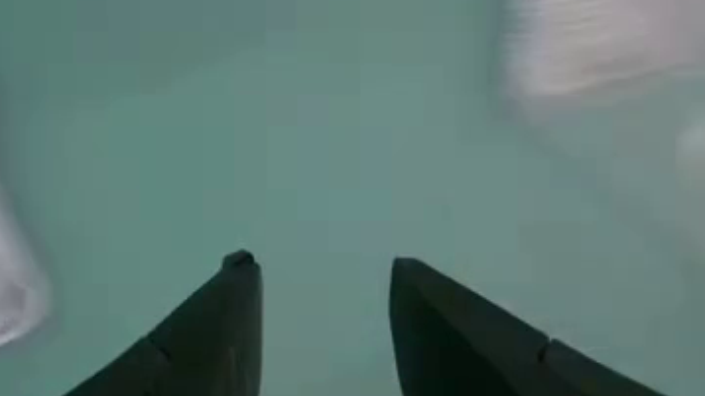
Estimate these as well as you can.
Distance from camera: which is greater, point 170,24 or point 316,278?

point 316,278

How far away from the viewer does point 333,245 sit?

about 22.2 centimeters

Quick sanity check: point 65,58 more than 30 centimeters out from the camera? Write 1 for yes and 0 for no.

0

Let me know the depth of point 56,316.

about 18.9 centimeters

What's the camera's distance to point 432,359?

about 8.8 centimeters

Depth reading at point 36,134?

about 15.7 centimeters

